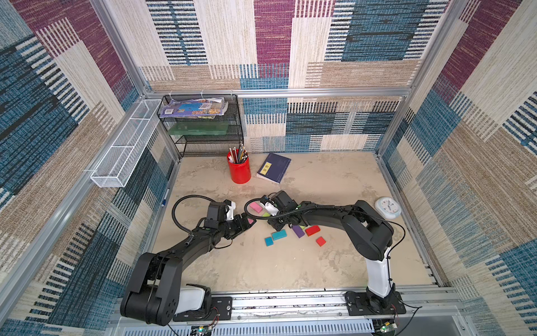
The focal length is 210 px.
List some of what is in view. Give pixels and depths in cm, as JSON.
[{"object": "red ribbed pencil cup", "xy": [240, 172], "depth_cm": 108.1}, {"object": "small red cube block", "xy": [320, 240], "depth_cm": 90.1}, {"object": "green folder in rack", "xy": [179, 128], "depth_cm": 101.7}, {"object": "pencils in cup", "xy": [239, 155], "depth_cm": 104.7}, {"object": "dark blue notebook", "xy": [273, 167], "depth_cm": 116.1}, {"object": "colourful magazine on rack", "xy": [201, 107], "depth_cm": 84.9}]
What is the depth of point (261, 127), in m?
1.138
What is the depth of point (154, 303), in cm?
41.9
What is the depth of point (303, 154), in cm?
126.1
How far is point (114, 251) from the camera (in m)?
0.771
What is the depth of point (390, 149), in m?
1.188
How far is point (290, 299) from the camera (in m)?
0.790
